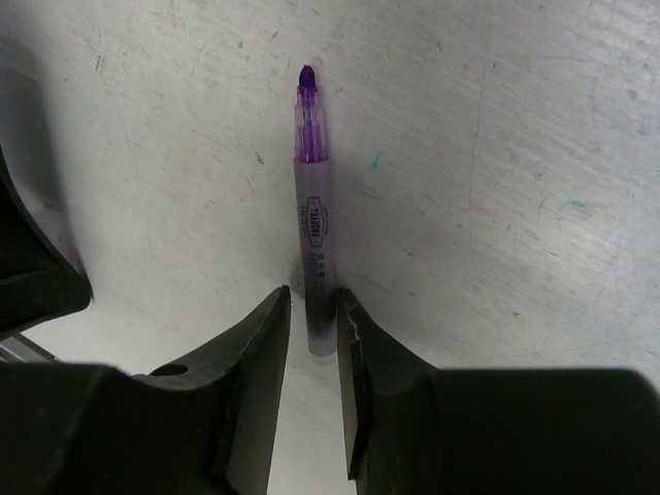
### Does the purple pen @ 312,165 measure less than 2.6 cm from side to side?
yes

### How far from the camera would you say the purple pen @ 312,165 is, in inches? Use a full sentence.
From where the picture was taken, the purple pen @ 312,165 is about 4.8 in away.

